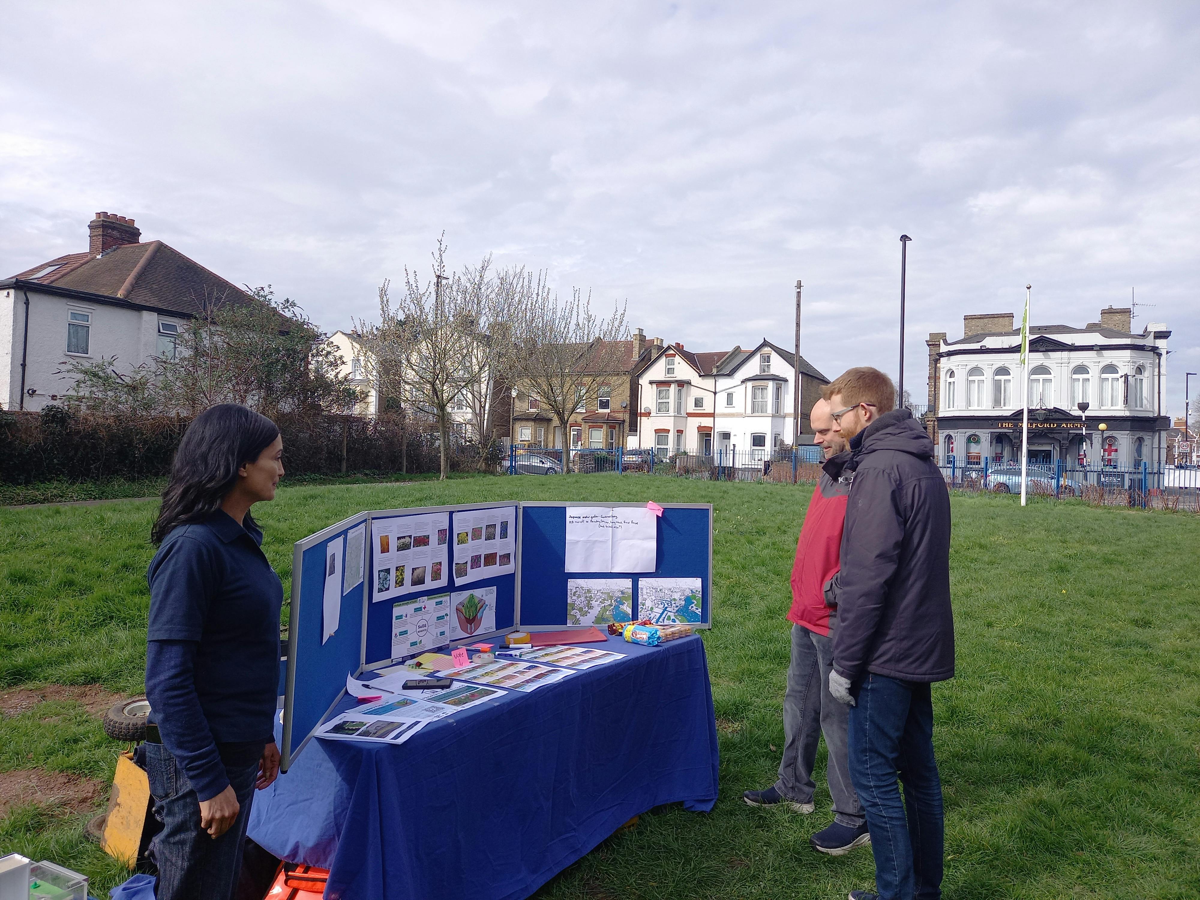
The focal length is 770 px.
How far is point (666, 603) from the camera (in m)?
4.469
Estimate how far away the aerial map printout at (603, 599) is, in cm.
437.1
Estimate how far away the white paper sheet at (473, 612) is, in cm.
396.9
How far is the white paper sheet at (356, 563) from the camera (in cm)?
316.0
